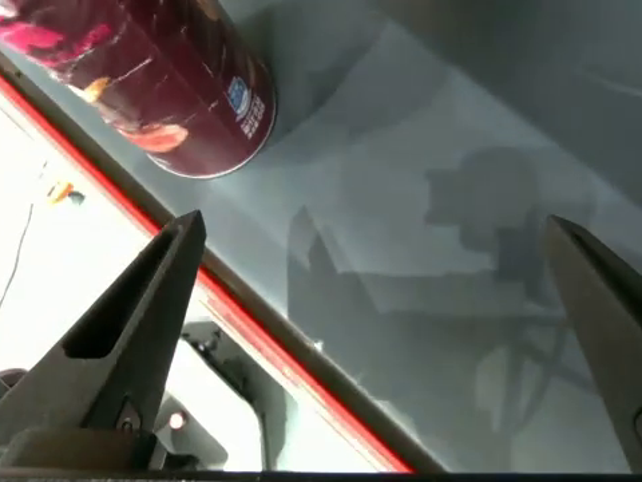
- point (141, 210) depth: 22 centimeters
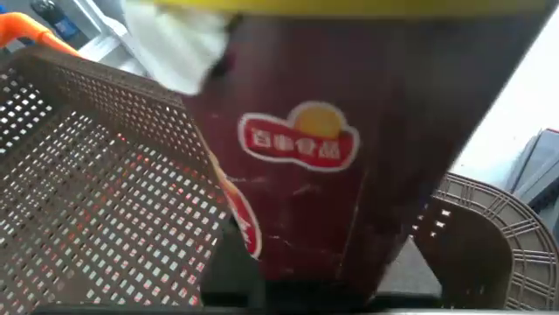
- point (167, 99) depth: 26 centimeters
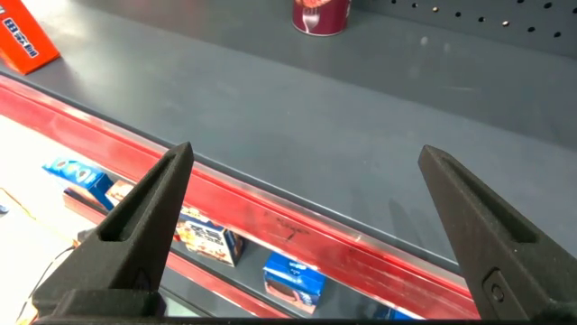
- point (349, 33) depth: 34 centimeters
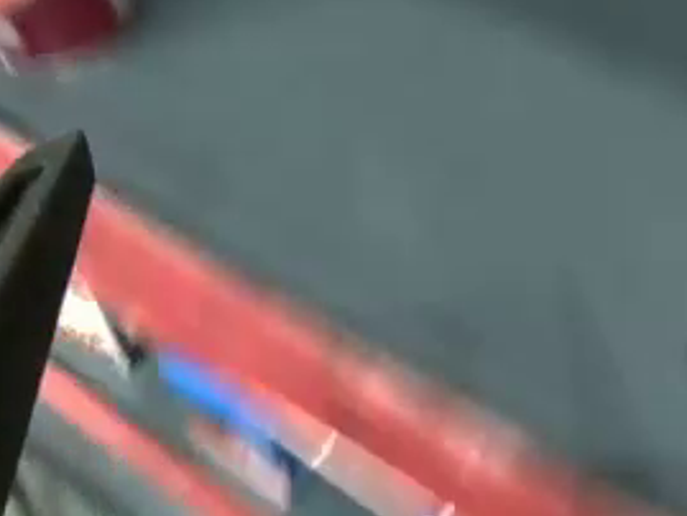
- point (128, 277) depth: 30 centimeters
